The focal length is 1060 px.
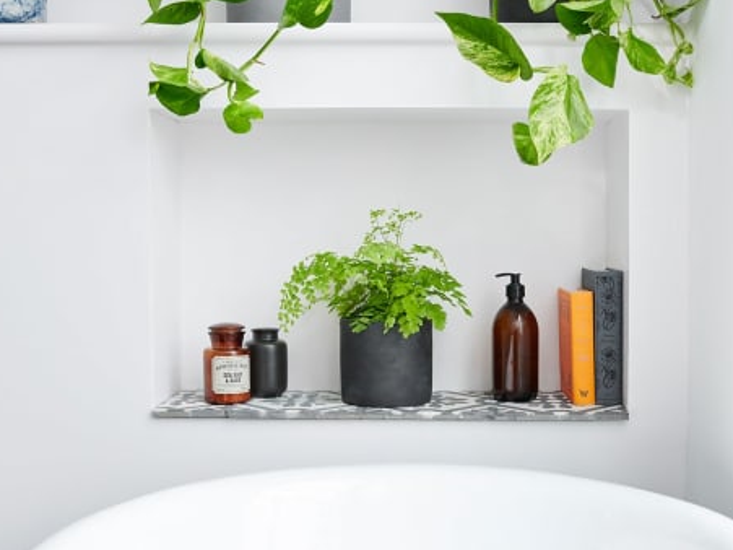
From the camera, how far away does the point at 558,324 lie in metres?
1.93

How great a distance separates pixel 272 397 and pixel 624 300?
2.06 feet

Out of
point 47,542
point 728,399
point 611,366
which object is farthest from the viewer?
point 611,366

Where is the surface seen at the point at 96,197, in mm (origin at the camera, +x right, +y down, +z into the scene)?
(-447, -128, 1760)

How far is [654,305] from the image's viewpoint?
1.72 metres

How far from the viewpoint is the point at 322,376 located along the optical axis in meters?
1.97

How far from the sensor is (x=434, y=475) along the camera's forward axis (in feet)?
4.89

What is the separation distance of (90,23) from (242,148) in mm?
346

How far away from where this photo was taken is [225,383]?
178cm

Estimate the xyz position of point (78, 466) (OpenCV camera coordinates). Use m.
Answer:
(-0.48, 0.32, 1.77)

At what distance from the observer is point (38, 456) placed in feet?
5.83

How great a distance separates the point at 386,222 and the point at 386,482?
605 mm

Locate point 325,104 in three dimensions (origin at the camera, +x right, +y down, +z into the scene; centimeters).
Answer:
(-7, -28, 172)

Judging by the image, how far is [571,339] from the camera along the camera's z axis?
5.85 ft

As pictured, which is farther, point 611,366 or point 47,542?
point 611,366

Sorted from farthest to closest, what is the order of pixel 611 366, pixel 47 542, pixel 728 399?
pixel 611 366 → pixel 728 399 → pixel 47 542

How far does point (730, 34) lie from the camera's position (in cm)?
147

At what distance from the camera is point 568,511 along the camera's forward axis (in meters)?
1.43

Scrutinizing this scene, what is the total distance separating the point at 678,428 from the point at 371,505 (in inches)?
22.2

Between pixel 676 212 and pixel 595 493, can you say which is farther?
pixel 676 212

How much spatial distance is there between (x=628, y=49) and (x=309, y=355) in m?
0.80

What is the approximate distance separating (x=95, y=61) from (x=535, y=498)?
99 centimetres
